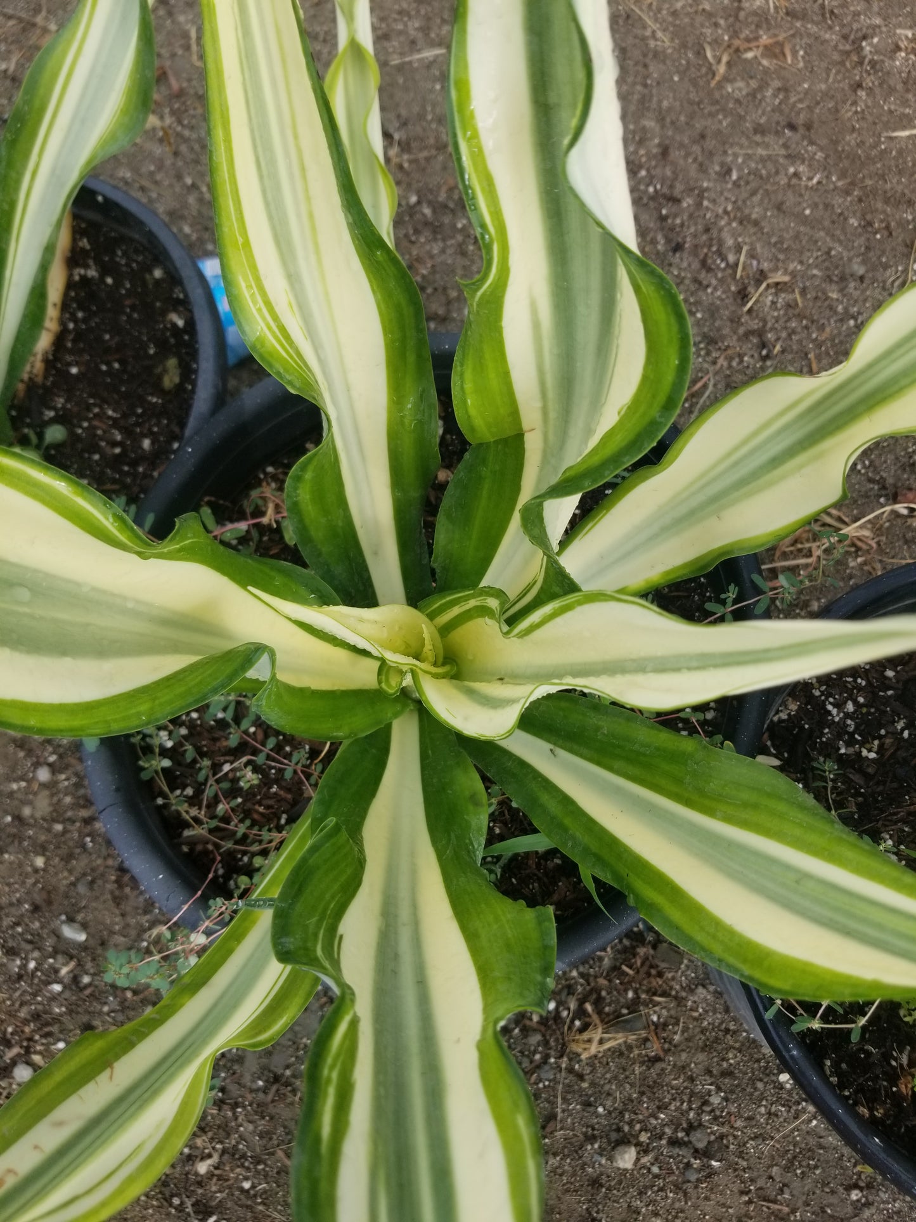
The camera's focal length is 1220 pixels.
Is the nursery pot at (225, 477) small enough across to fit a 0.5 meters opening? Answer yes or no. Yes
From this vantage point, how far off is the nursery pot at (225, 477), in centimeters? 54.3 centimeters
